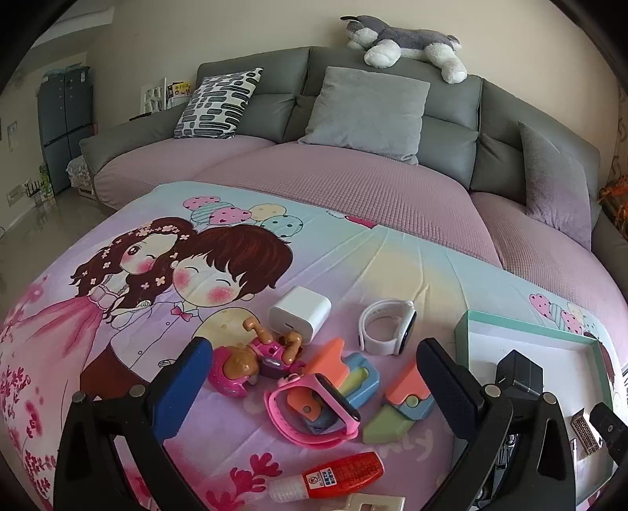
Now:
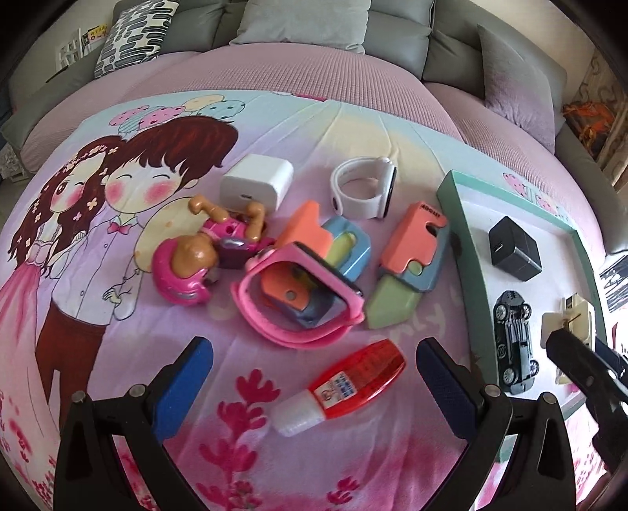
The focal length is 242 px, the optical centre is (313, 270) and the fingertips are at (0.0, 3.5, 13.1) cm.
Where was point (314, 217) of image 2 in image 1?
[338, 353]
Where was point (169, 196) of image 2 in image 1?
[228, 302]
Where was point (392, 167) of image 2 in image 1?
[413, 311]
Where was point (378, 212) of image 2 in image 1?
[394, 350]
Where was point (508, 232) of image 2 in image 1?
[511, 366]
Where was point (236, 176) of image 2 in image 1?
[283, 309]
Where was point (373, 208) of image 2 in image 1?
[390, 347]
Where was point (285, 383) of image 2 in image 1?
[287, 467]
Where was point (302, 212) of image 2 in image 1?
[329, 346]
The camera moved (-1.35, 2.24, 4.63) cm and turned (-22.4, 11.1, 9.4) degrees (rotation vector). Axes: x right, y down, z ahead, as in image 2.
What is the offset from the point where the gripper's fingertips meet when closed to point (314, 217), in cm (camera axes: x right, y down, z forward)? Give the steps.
Same point in image 1: (338, 353)
Lens distortion: too large to triangulate
Depth ≈ 14.9 cm
Right of the camera = (x − centre x) × depth ÷ focal length = (314 − 313) × 14.9 ÷ 242 = 0.1 cm
Down from the camera = (y − centre y) × depth ÷ focal length = (217 − 270) × 14.9 ÷ 242 = -3.3 cm
Offset = (right, down, depth) − fingertips = (0.1, -3.3, 14.9) − (0.0, 3.5, 13.1) = (0.1, -6.8, 1.8) cm
Between the fingers? no
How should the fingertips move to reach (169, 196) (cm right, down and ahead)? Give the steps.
Same point in image 1: (228, 302)
Lens distortion: too large to triangulate
Depth ≈ 16.5 cm
Right of the camera ≈ -11.7 cm
Down from the camera ≈ -6.0 cm
Offset = (right, down, depth) − fingertips = (-11.7, -6.0, 16.5) − (0.0, 3.5, 13.1) = (-11.7, -9.5, 3.4) cm
Between the fingers? no
